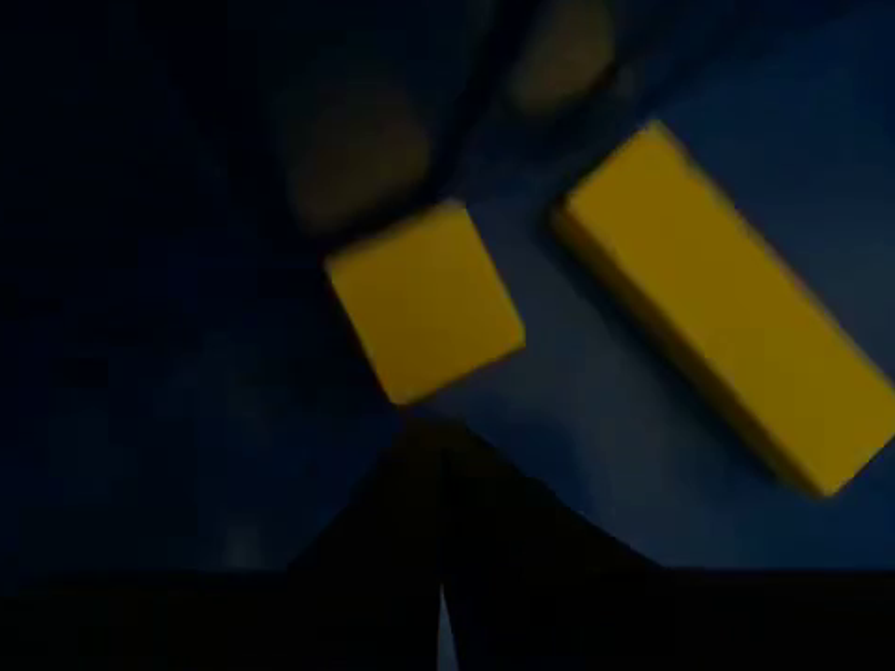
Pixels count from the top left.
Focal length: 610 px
I need the width of the yellow block @ (647,222). Give it in cm. Digits only. 3.1
Guess how far the yellow block @ (647,222) is from the lens. Give it in cm. Digits only. 13.3
Tell me how long the yellow block @ (647,222) is, end to end. Give it in cm. Digits only. 8.5
